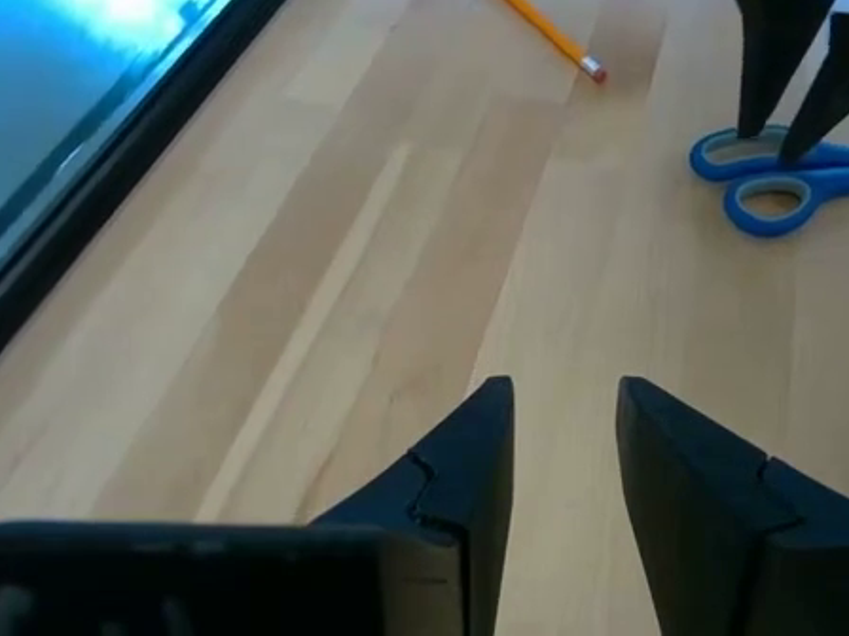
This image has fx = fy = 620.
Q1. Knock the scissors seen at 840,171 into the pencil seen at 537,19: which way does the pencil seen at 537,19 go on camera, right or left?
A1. Left

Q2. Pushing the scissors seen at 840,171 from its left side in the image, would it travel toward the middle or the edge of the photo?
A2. The edge

